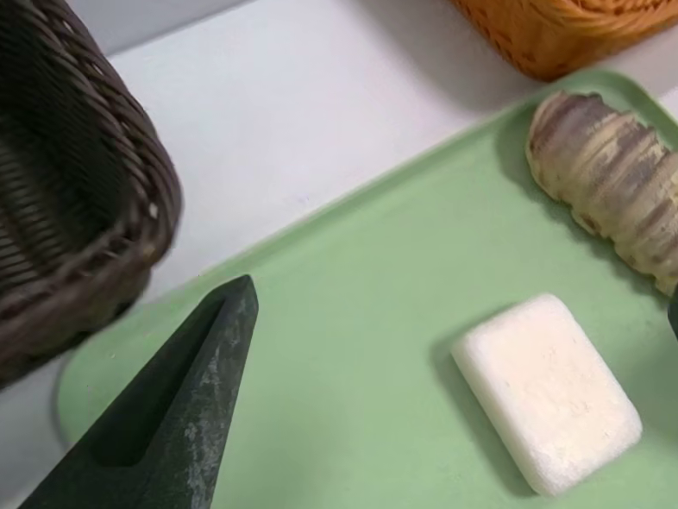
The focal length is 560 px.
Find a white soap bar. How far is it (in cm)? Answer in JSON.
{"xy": [540, 378], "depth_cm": 26.2}
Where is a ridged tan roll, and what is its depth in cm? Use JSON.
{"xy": [643, 199], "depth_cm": 29.4}
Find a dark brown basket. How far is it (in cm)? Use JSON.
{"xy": [26, 195], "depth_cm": 28.0}
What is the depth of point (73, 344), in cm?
26.0
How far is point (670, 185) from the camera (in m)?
0.29
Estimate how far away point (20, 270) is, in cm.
26.7
